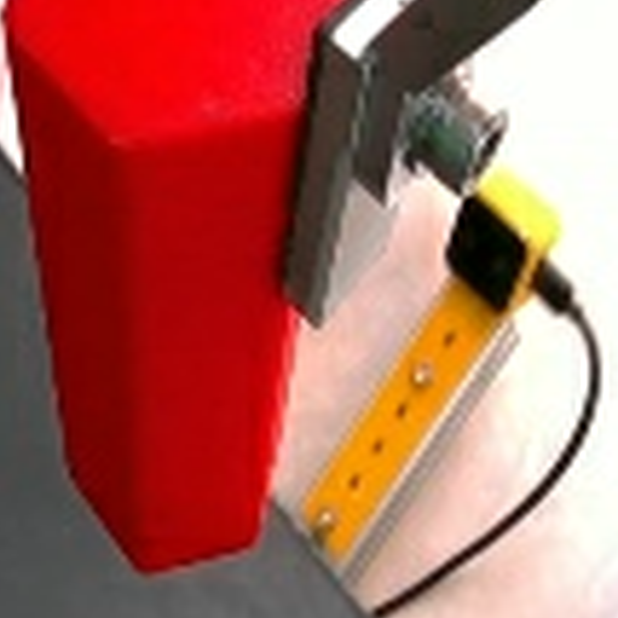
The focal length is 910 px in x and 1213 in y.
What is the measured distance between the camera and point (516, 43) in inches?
23.14

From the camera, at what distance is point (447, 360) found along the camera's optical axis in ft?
1.70

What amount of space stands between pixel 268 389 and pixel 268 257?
2.7 cm

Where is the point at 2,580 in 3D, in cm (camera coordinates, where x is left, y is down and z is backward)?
(14.1, 9.5, -40.1)

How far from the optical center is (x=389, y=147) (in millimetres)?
108

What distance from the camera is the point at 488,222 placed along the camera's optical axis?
48.7 centimetres

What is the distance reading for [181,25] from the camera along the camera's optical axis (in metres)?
0.12

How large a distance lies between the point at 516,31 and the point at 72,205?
1.663ft

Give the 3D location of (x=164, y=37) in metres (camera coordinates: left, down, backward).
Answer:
(0.019, -0.027, -0.117)

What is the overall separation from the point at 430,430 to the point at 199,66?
1.359 ft

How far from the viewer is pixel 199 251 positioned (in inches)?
4.78

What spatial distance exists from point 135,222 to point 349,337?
0.47 meters

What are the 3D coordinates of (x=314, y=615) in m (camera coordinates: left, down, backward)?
(-0.002, 0.109, -0.437)

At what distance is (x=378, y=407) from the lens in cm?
52.2

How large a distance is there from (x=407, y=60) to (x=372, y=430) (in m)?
0.42

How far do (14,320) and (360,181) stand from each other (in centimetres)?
41.4

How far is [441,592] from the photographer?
533 mm

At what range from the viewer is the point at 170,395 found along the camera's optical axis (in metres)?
0.14
